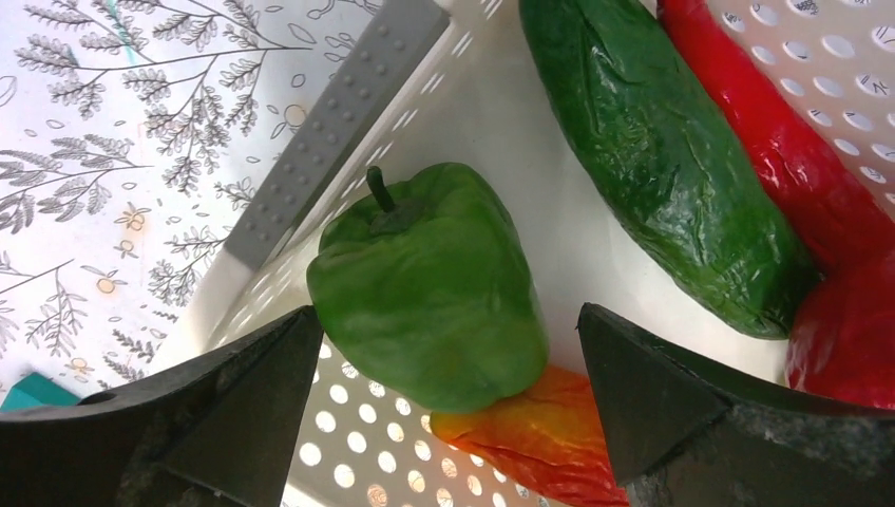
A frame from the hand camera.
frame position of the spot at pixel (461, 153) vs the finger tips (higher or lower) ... higher
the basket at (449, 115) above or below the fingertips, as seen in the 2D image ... above
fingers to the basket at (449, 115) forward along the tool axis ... 3 in
